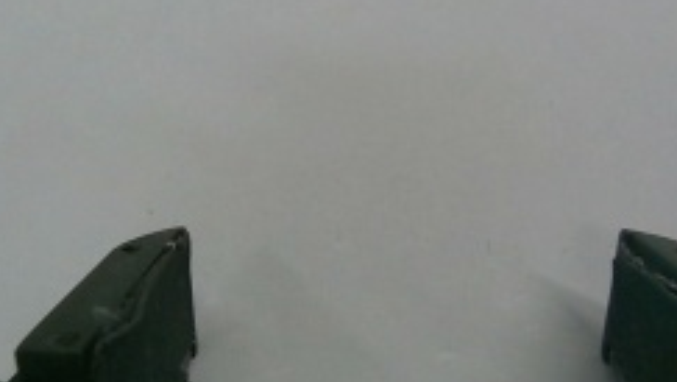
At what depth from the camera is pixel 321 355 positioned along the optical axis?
0.113m

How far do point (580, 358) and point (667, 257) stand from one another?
3.2 centimetres

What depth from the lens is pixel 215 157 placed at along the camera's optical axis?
13.6 cm

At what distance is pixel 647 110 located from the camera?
0.149 metres

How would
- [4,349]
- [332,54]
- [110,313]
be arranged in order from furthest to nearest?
[332,54] > [4,349] > [110,313]

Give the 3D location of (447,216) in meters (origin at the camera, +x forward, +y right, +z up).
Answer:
(0.129, 0.023, -0.005)

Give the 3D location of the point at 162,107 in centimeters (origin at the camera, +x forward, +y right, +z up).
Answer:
(14.3, -4.1, 1.9)

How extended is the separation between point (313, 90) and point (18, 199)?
69 millimetres

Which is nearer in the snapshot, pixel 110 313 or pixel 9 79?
pixel 110 313

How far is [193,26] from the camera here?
15.8 centimetres

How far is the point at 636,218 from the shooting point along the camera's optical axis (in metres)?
0.131

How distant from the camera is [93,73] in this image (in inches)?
5.83

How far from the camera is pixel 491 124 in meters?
0.143

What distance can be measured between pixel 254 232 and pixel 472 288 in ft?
0.151

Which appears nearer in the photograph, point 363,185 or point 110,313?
point 110,313

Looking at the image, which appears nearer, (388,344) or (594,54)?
(388,344)

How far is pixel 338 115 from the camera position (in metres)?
0.143

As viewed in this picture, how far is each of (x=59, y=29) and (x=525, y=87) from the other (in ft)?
0.384

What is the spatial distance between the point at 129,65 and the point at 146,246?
77 millimetres

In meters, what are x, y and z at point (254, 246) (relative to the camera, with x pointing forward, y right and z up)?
(0.124, -0.017, -0.012)

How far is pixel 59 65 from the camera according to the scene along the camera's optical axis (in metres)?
0.149

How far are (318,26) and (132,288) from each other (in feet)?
0.335

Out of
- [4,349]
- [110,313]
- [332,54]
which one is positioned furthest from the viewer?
[332,54]
